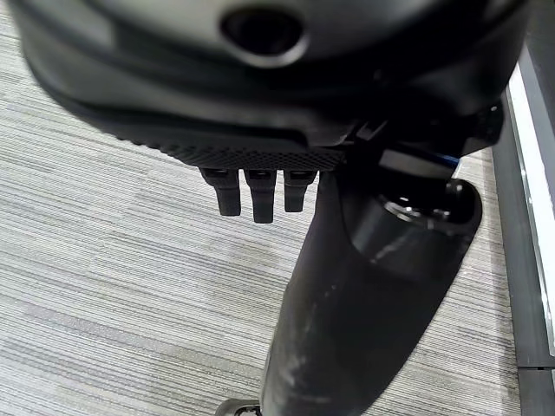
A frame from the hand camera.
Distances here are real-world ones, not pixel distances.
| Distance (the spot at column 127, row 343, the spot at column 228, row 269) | 239 mm |
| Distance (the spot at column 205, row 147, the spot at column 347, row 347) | 88 mm |
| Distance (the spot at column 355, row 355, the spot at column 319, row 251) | 45 mm |
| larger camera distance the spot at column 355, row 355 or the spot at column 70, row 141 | the spot at column 70, row 141 |
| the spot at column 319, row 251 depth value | 92 mm |
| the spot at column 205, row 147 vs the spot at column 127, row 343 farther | the spot at column 127, row 343 |
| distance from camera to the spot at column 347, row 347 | 102 mm |
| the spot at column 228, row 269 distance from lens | 614 mm |
